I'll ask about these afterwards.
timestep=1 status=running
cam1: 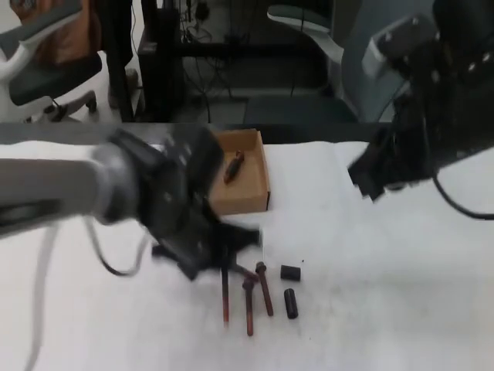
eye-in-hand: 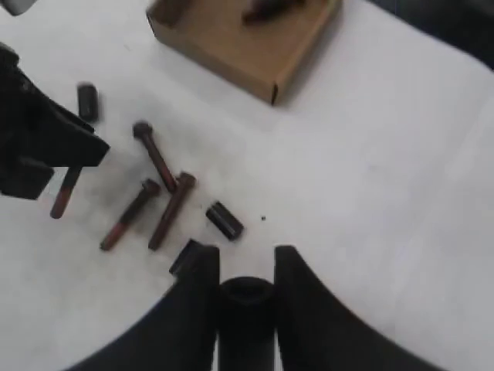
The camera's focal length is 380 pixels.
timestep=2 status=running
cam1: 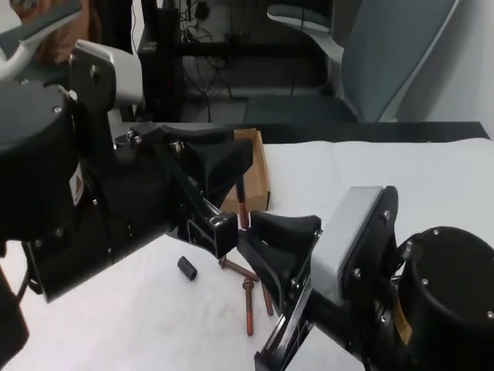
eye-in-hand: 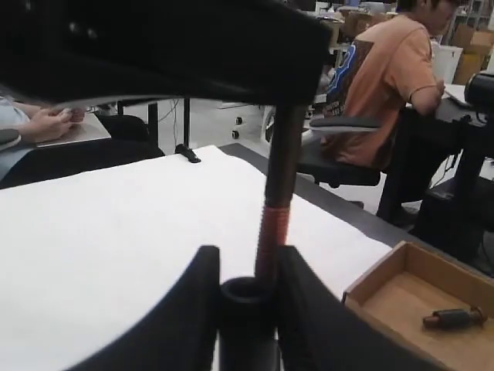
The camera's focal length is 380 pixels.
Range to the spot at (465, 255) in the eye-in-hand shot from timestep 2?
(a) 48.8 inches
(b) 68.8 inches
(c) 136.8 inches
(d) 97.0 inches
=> (b)
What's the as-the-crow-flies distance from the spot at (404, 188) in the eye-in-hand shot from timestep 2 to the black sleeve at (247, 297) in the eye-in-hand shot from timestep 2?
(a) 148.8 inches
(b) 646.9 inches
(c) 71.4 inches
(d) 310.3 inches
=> (c)
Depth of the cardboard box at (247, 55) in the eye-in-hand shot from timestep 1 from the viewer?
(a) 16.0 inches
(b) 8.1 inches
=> (a)
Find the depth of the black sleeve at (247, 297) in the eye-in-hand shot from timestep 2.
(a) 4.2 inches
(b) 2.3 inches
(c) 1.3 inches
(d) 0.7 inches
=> (a)
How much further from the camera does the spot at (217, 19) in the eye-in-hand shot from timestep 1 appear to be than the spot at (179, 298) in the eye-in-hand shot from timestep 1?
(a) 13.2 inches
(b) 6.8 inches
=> (a)
